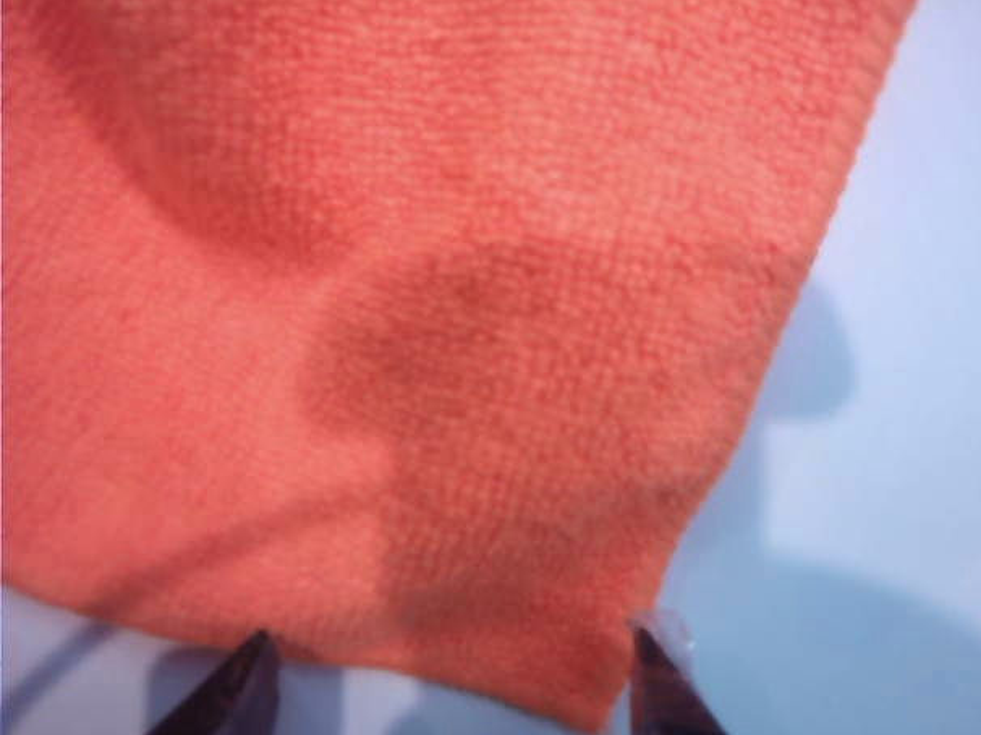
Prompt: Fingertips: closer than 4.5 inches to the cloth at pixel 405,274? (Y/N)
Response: Y.

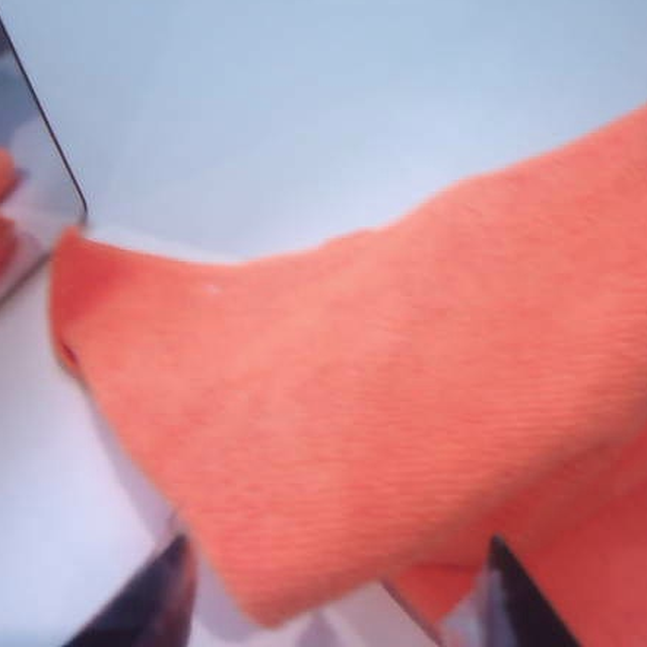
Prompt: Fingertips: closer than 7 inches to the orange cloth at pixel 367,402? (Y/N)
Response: Y.

